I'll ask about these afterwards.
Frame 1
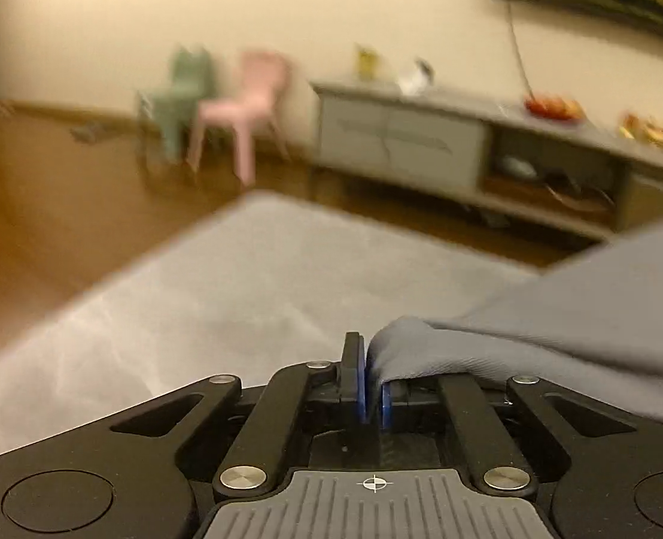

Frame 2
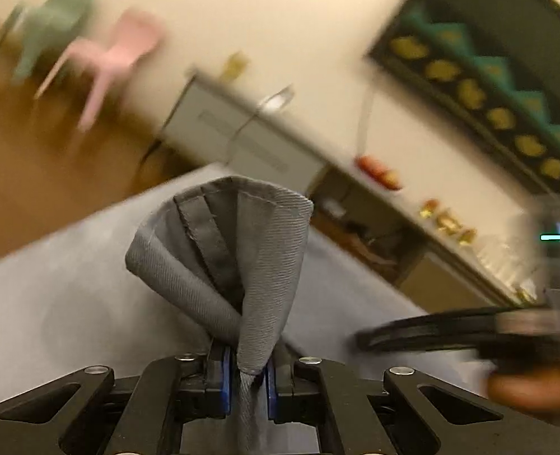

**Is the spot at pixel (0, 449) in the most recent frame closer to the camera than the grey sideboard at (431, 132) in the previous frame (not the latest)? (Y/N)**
Y.

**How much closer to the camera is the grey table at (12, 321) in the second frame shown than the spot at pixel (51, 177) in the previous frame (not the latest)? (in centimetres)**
176 centimeters.

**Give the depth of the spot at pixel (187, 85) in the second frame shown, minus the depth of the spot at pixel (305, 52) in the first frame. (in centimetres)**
-35 centimeters.

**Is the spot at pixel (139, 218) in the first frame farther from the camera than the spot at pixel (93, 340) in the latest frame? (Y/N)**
Y.

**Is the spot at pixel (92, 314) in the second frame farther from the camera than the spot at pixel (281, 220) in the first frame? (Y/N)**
N.

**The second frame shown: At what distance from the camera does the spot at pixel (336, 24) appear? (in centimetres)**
174 centimeters.

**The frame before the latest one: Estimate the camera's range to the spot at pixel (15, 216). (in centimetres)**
160 centimeters.

